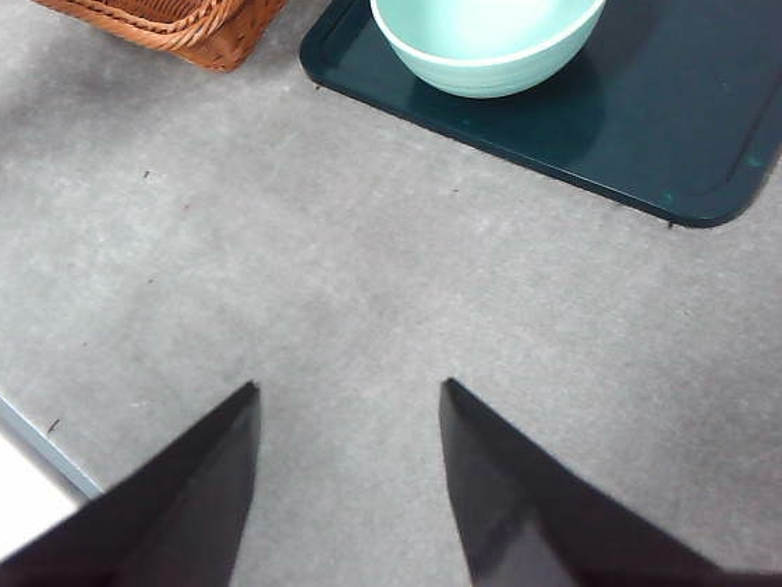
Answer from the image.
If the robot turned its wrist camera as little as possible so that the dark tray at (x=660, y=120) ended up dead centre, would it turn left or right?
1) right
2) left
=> 1)
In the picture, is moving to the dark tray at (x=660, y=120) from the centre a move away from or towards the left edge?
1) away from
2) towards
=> 1)
